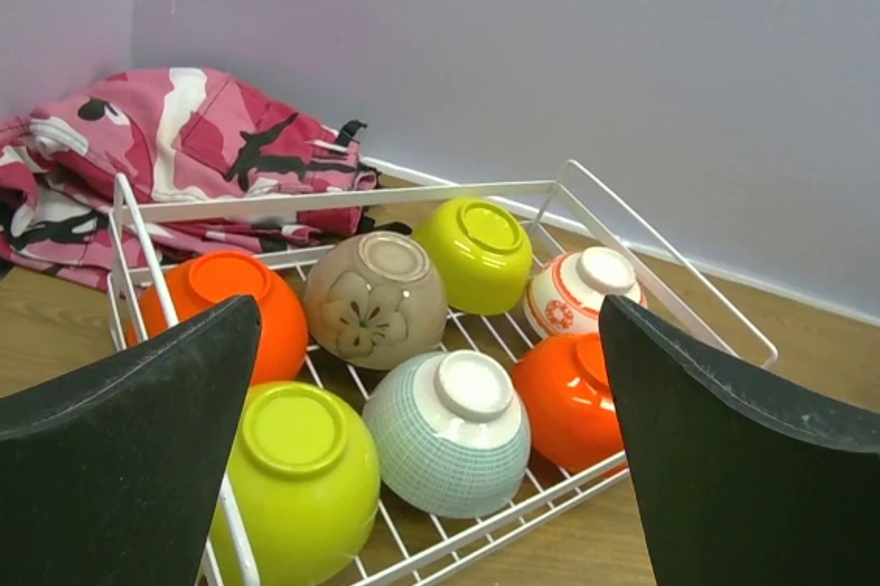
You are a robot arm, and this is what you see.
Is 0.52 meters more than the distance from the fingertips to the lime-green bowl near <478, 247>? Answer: yes
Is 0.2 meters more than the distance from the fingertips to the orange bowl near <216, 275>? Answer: no
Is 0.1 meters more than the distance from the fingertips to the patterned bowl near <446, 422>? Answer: no
